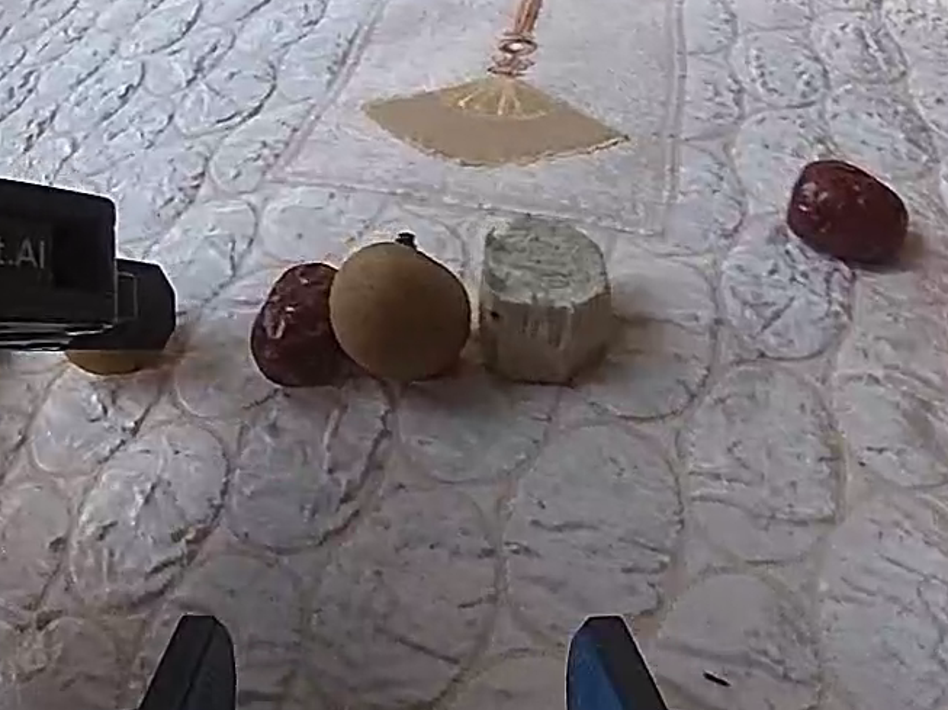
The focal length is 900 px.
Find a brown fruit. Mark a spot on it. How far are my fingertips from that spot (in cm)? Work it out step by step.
Where the fingertips would meet: at (392, 663), depth ≈ 12.9 cm
Brown fruit: at (398, 311), depth ≈ 16.6 cm
Forward = object depth − fingertip depth = 16.6 − 12.9 = 3.7 cm
Right of the fingertips ≈ 0.1 cm
Down from the fingertips ≈ -5.6 cm
Total distance = √(forward² + right² + down²) = √(3.7² + 0.1² + (-5.6)²) = 6.7 cm
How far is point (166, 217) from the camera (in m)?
0.234
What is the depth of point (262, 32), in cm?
29.3
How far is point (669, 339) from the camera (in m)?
0.175
